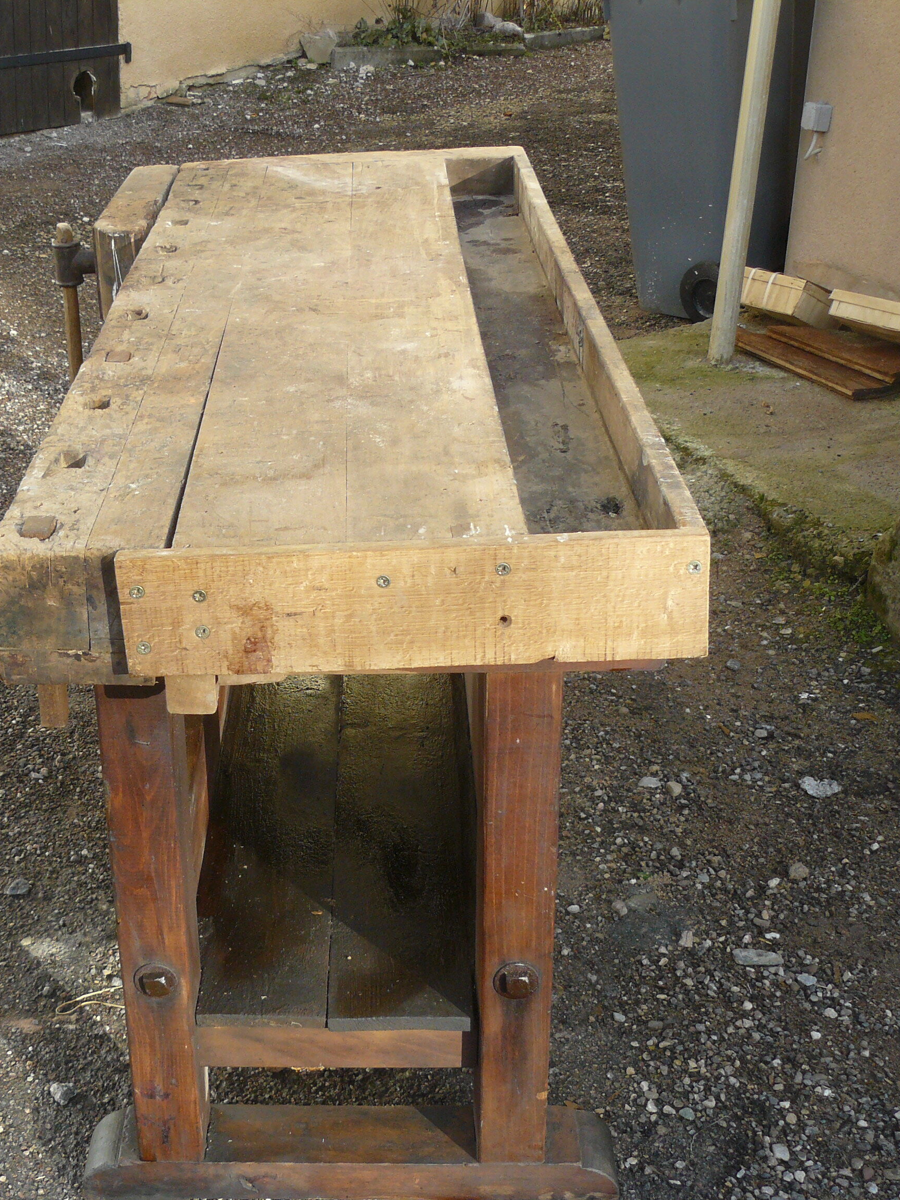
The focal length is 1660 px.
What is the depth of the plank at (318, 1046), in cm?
188.1
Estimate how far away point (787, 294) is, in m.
4.466
